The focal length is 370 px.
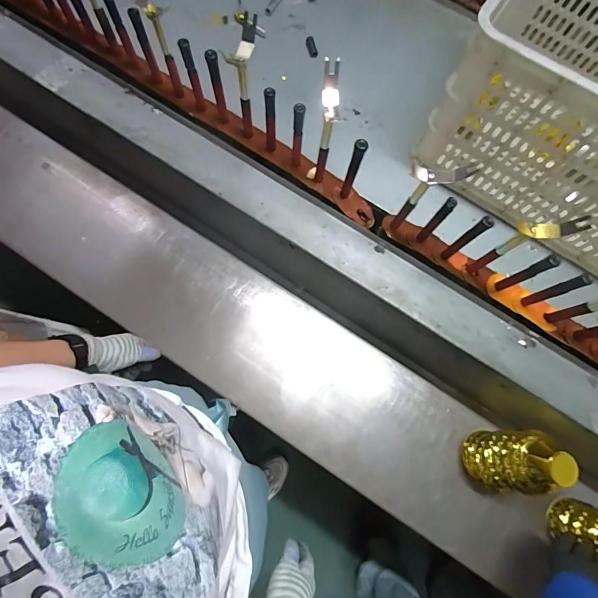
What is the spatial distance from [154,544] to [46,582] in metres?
0.054

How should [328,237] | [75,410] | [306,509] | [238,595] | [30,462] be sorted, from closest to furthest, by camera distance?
[30,462], [75,410], [238,595], [328,237], [306,509]

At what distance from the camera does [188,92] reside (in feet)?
2.298

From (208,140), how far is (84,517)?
63.9 centimetres

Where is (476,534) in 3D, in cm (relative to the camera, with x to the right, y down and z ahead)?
(32.9, 43.1, 71.0)

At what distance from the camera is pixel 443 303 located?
0.649 m

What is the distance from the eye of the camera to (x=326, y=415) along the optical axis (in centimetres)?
75.8

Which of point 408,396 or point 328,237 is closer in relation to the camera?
point 328,237

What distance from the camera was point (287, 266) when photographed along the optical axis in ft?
2.692

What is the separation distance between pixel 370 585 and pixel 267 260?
1073 millimetres

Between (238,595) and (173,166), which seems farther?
(173,166)

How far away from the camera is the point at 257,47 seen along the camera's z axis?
758 mm

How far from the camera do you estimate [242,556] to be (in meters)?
0.436

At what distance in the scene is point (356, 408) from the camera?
0.769 meters

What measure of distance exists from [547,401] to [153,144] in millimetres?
832

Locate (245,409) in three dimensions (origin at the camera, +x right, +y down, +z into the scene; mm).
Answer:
(-104, 213, 753)

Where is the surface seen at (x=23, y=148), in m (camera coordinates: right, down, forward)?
(-0.651, -0.359, 0.881)

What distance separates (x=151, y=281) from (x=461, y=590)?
50.38 inches

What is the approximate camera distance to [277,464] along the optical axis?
52.10 inches

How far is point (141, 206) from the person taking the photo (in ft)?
2.796

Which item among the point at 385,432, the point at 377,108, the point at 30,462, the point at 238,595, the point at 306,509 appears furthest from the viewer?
the point at 306,509

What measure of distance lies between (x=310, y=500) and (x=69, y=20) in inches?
59.13
